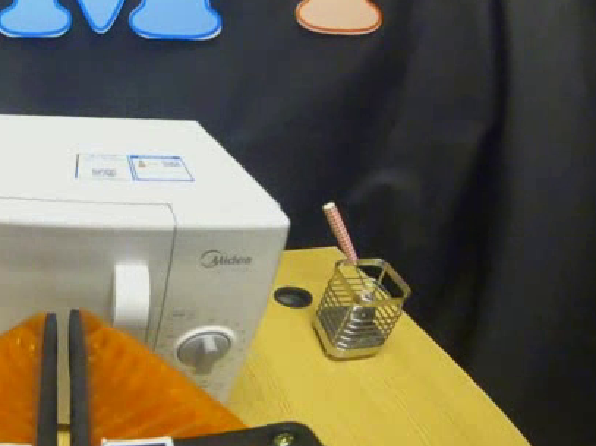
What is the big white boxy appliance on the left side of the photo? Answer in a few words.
A microwave oven
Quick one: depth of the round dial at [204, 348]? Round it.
Approx. 31 centimeters.
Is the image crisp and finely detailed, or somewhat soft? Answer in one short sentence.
The image is somewhat soft, with little fine detail.
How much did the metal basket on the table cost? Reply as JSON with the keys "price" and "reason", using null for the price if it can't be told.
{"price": null, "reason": "The photo doesn't show what the basket cost."}
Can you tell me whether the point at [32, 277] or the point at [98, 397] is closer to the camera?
The point at [98, 397].
